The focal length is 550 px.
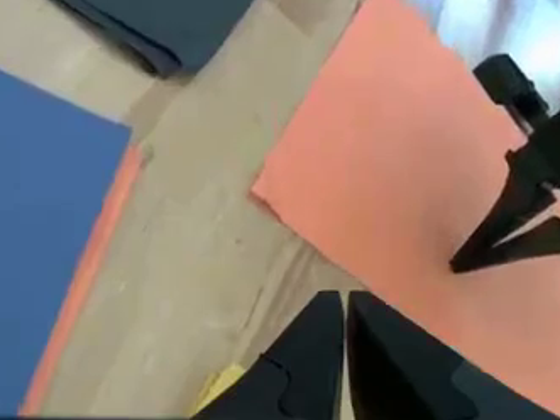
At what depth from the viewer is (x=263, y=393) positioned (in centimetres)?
6.4

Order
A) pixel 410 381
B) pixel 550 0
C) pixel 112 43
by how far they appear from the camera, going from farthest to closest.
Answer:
1. pixel 550 0
2. pixel 112 43
3. pixel 410 381

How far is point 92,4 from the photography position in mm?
275

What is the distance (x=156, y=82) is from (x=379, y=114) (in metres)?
0.152

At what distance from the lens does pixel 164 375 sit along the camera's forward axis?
0.230 metres

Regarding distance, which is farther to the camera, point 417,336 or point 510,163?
point 510,163

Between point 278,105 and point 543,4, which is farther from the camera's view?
point 543,4

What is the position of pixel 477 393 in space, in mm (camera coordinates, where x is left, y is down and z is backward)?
(-23, 22, -63)

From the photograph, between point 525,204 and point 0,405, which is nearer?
point 0,405

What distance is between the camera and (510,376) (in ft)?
1.105

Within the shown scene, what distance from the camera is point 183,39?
11.76 inches

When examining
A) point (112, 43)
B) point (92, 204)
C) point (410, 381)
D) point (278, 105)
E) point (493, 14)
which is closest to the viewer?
point (410, 381)

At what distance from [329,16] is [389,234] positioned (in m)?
0.156

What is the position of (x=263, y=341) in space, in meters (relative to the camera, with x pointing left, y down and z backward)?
(0.008, 0.062, -0.259)

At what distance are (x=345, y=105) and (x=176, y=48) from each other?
11.3 cm

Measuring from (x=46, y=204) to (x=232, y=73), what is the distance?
129 millimetres

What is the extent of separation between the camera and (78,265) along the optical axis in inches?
8.97

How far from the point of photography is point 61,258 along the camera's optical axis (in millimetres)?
225

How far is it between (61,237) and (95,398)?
0.066m

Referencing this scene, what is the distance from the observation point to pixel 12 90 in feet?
0.787

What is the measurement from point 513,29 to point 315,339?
512 millimetres

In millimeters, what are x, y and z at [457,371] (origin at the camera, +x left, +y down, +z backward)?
(-23, 21, -69)

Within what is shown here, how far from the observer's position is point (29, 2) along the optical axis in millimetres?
260
